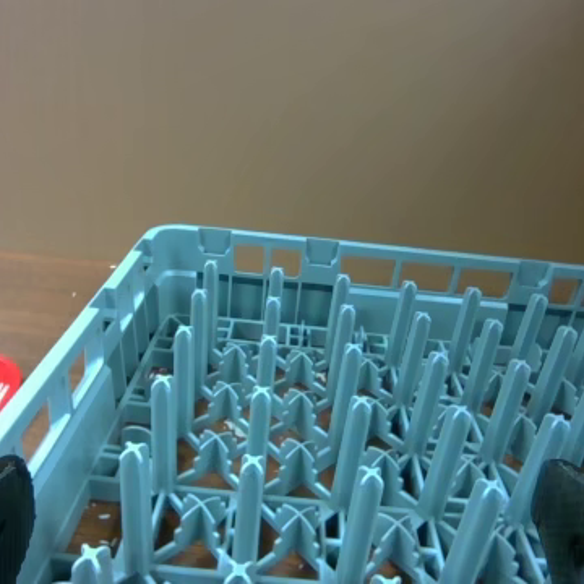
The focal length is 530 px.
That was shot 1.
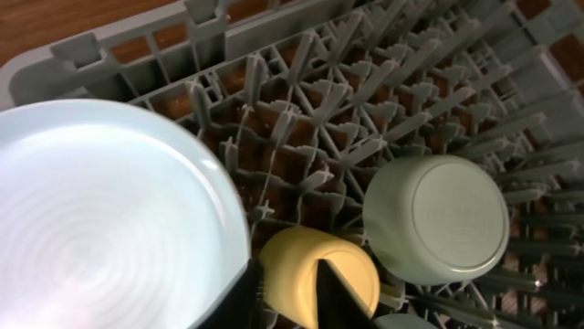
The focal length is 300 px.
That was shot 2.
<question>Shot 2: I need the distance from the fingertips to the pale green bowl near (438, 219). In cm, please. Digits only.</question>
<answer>17.0</answer>
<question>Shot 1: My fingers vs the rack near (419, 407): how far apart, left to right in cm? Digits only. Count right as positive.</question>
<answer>9.2</answer>
